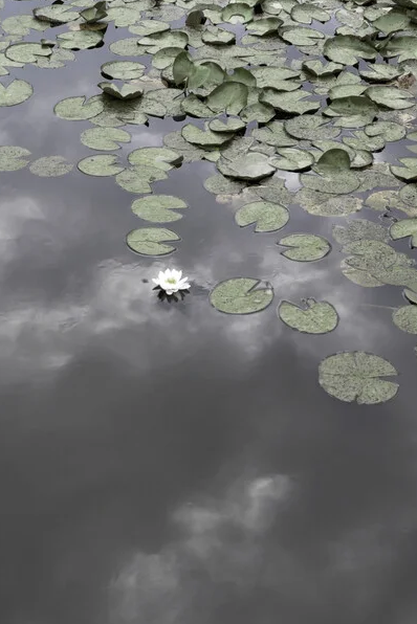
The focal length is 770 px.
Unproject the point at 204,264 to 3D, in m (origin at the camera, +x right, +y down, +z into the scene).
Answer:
(-0.01, -0.17, 2.76)

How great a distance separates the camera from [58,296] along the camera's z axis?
2.62 meters

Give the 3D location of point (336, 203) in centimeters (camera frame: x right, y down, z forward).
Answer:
(49, -41, 305)

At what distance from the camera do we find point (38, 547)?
1846 mm

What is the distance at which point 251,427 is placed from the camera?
2196 mm

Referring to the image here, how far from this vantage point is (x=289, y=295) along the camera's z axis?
2643 mm

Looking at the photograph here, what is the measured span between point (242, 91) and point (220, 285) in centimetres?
127

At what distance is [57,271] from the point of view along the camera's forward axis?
272cm

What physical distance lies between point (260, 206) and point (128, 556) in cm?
159

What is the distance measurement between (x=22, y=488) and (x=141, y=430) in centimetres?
37

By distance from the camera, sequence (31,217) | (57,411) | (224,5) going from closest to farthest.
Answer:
(57,411) → (31,217) → (224,5)

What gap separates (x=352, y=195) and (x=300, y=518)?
154 cm

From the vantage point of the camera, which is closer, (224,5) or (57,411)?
(57,411)

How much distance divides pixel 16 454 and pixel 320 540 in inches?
33.2

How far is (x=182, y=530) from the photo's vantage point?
192cm

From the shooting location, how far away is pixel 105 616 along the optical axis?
1.72 metres

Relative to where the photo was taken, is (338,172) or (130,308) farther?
(338,172)

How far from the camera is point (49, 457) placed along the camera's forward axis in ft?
6.82

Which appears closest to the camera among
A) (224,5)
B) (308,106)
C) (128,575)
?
(128,575)

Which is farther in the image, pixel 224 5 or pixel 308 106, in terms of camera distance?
pixel 224 5

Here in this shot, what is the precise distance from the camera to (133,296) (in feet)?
8.64

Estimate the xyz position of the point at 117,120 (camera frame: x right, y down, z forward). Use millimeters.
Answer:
(-410, -857, 3537)

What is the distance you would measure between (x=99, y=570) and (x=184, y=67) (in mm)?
2609
